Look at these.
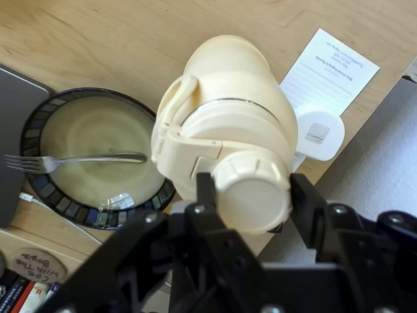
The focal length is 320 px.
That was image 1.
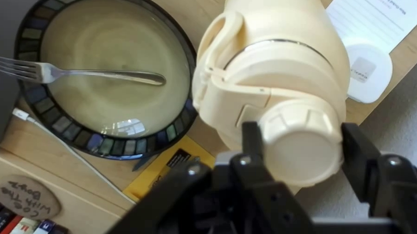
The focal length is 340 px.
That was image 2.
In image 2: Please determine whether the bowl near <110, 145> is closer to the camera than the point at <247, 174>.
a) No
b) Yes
a) No
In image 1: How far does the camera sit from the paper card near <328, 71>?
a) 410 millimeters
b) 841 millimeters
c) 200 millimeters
a) 410 millimeters
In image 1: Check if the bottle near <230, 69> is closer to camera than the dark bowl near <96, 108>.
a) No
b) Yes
b) Yes
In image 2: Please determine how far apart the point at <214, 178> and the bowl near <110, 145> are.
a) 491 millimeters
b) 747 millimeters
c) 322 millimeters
c) 322 millimeters
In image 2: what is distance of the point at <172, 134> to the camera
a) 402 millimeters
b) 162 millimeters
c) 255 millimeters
a) 402 millimeters
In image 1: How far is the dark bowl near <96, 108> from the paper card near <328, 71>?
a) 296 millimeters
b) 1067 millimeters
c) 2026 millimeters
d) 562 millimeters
a) 296 millimeters
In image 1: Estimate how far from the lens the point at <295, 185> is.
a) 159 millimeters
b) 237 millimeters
a) 159 millimeters
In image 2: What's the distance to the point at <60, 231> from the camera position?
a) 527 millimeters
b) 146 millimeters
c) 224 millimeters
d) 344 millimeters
a) 527 millimeters
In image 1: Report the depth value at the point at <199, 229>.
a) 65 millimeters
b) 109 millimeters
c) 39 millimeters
b) 109 millimeters
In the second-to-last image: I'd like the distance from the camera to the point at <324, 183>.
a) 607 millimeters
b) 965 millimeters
a) 607 millimeters
